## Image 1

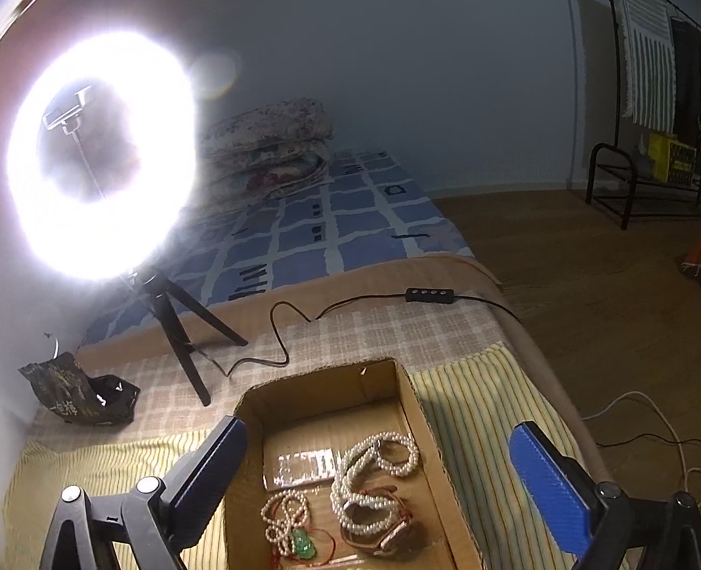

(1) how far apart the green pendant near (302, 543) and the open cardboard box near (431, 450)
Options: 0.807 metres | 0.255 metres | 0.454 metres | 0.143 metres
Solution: 0.143 metres
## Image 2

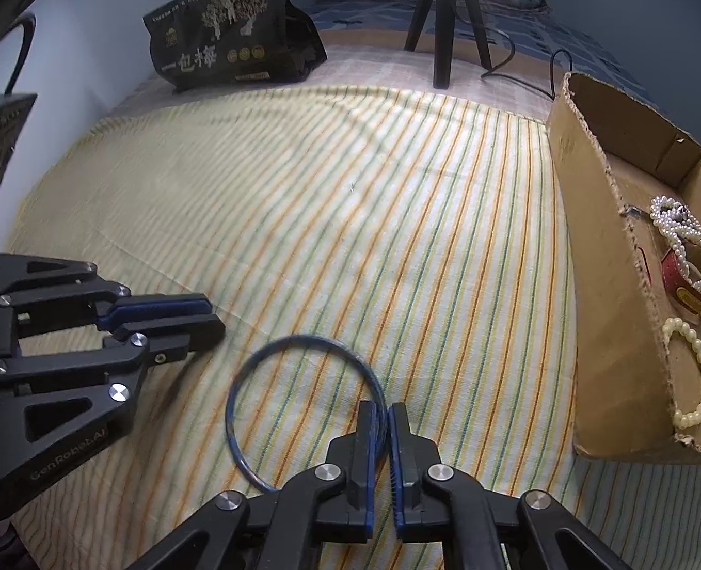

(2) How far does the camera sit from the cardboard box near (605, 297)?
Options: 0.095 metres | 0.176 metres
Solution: 0.095 metres
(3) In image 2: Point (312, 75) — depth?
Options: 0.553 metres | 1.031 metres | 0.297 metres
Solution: 0.297 metres
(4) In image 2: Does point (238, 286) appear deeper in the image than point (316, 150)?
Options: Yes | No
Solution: No
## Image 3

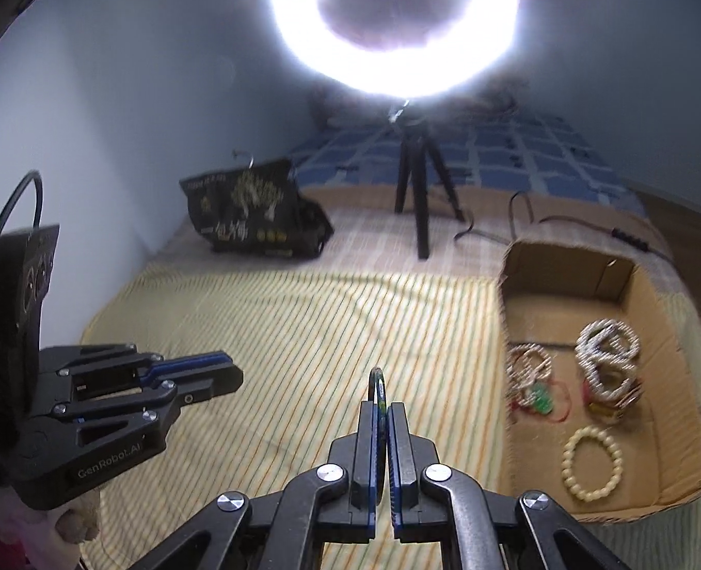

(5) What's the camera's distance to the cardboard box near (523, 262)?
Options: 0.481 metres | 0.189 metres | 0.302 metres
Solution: 0.302 metres
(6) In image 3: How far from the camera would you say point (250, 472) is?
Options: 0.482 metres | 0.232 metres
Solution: 0.232 metres
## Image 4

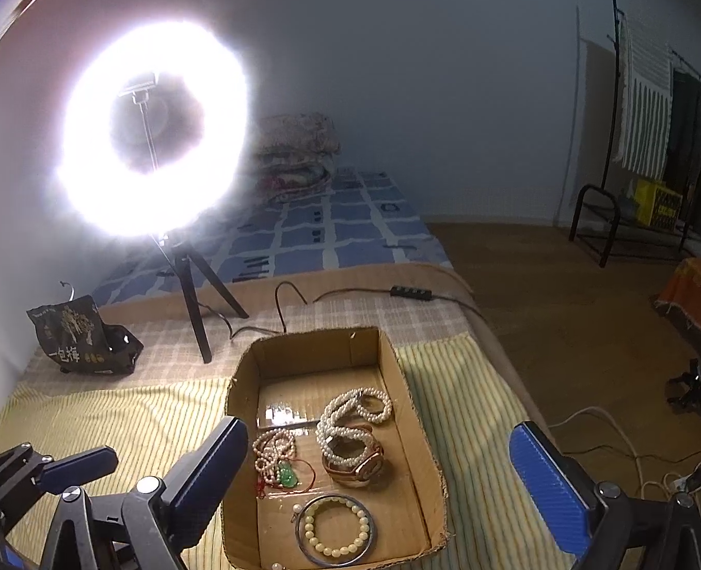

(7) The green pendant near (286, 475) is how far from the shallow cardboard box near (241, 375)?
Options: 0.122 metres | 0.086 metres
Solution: 0.122 metres
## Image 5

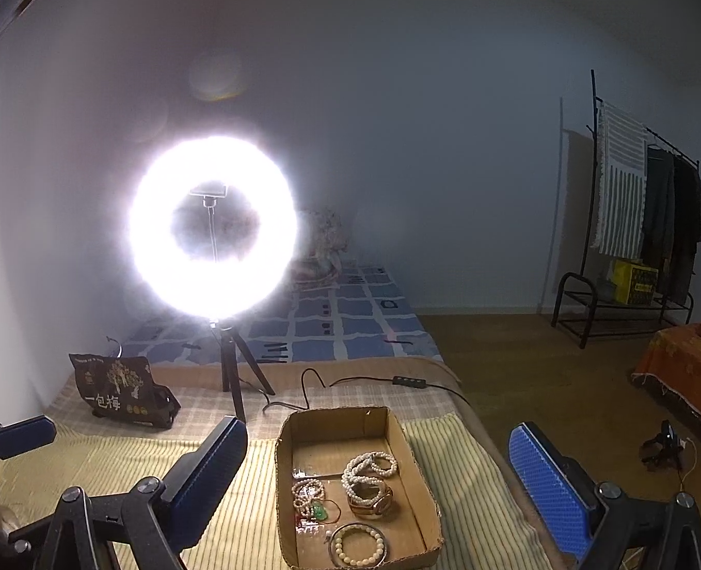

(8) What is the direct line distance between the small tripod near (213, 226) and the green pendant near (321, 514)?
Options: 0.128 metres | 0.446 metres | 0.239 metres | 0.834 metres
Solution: 0.446 metres
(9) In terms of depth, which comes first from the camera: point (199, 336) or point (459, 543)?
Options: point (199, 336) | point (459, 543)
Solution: point (459, 543)
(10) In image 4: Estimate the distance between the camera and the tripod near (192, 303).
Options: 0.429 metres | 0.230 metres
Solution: 0.429 metres
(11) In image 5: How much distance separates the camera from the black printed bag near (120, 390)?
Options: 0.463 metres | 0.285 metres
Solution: 0.463 metres
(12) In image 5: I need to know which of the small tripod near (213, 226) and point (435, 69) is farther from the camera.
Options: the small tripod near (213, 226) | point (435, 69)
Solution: point (435, 69)
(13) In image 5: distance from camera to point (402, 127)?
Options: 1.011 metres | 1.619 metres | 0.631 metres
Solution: 1.619 metres
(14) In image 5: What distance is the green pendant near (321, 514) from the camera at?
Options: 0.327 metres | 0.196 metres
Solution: 0.327 metres
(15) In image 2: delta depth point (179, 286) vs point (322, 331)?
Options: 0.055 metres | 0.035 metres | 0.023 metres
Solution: 0.023 metres
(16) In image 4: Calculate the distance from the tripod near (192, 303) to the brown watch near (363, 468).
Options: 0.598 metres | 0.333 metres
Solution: 0.333 metres
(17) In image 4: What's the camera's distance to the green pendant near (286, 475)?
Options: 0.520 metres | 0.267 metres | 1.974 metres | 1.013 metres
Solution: 0.267 metres
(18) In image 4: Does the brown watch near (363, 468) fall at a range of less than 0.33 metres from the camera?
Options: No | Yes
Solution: Yes
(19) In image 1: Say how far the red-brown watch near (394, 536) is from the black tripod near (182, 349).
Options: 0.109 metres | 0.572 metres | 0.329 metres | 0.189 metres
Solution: 0.329 metres
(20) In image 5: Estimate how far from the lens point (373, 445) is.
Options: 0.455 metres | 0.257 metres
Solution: 0.455 metres
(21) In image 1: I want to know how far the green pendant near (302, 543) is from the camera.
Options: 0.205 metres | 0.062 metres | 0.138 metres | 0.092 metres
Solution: 0.205 metres
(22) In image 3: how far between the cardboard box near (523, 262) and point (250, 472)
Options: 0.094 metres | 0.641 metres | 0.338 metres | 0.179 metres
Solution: 0.338 metres
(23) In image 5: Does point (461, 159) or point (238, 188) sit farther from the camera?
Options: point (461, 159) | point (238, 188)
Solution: point (461, 159)
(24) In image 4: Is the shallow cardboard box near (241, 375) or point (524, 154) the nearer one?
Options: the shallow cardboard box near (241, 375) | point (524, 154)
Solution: the shallow cardboard box near (241, 375)
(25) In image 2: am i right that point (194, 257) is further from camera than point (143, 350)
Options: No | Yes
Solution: Yes
